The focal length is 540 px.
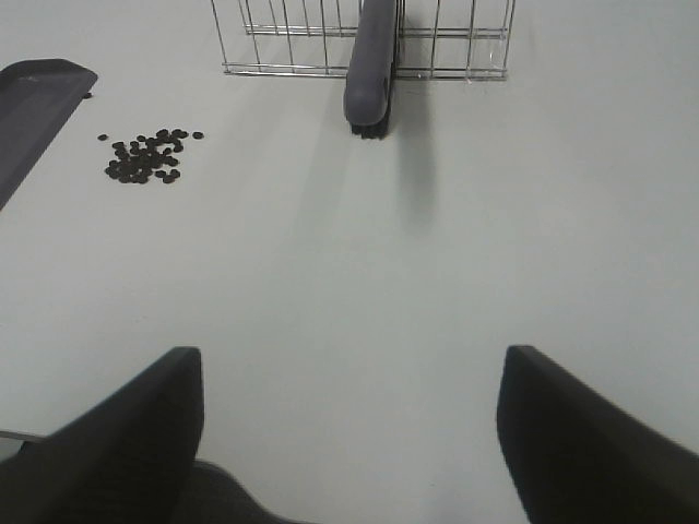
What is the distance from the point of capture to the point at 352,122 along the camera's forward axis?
34.9 centimetres

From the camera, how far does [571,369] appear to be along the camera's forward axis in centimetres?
36.1

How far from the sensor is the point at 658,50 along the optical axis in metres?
0.577

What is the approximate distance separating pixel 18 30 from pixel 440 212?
580 millimetres

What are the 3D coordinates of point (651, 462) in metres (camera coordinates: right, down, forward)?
(0.041, 0.030, 0.074)

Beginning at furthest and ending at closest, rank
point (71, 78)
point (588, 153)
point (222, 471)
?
1. point (71, 78)
2. point (588, 153)
3. point (222, 471)

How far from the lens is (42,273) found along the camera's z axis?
1.432 ft

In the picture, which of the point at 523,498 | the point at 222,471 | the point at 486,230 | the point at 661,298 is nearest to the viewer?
the point at 523,498

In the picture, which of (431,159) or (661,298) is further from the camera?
(431,159)

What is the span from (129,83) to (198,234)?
243mm

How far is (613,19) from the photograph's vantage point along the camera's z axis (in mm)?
619

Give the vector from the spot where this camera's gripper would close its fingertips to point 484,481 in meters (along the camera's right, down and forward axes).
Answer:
(0.078, 0.108, 0.200)

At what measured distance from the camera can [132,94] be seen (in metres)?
0.580

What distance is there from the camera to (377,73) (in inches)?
13.96

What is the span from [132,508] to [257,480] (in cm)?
26.5

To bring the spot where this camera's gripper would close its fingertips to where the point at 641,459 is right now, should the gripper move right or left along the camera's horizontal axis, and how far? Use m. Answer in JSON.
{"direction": "right", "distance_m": 0.040}

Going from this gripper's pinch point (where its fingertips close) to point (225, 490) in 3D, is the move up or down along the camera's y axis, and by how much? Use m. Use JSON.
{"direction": "down", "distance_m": 0.115}

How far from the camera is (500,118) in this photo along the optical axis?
0.524 meters

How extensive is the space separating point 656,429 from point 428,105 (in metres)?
0.343

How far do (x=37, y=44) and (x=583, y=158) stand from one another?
619 millimetres

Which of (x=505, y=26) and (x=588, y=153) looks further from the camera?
(x=505, y=26)

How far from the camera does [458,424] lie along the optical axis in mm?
343

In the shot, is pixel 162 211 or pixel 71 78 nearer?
pixel 162 211

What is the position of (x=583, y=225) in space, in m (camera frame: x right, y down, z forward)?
(0.186, -0.014, 0.436)

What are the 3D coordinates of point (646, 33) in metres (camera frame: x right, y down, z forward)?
(0.321, -0.228, 0.599)

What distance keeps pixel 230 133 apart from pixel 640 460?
1.645 feet

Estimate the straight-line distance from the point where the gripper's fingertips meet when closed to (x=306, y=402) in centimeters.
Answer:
24.9
